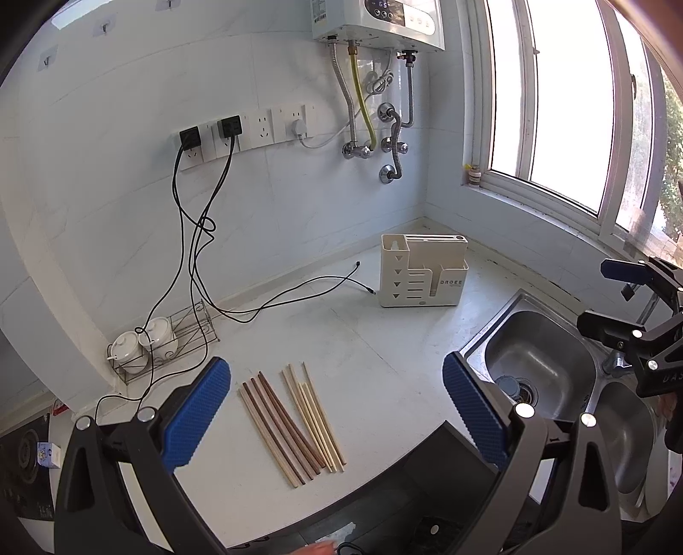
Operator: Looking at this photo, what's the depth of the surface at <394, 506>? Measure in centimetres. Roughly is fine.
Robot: 79 centimetres.
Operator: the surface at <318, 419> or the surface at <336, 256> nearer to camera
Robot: The surface at <318, 419>.
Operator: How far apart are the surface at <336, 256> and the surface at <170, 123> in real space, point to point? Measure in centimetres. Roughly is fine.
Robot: 63 centimetres.
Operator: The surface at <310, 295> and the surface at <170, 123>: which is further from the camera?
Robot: The surface at <310, 295>.
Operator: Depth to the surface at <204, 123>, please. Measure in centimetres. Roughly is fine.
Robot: 43 centimetres.
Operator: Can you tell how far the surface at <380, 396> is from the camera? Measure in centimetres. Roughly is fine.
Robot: 48 centimetres.
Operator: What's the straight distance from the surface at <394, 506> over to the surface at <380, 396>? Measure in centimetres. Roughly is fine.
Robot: 79 centimetres.
